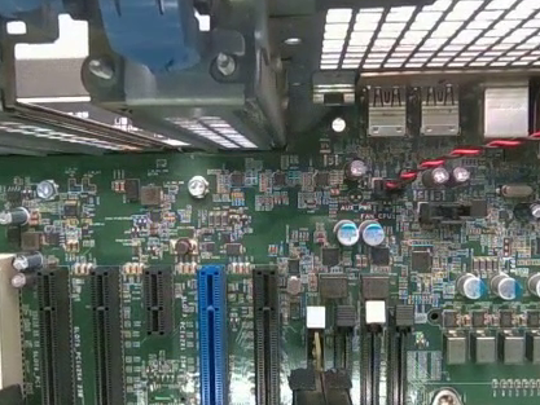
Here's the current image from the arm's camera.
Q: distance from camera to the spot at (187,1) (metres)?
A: Looks like 0.073 metres.
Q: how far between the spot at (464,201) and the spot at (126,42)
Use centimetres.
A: 14.8 centimetres or so.
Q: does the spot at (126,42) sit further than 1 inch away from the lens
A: yes
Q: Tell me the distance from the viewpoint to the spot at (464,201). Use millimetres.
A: Approximately 186 millimetres.
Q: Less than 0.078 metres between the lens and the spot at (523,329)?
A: no
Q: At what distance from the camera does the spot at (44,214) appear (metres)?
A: Somewhere near 0.199 metres.
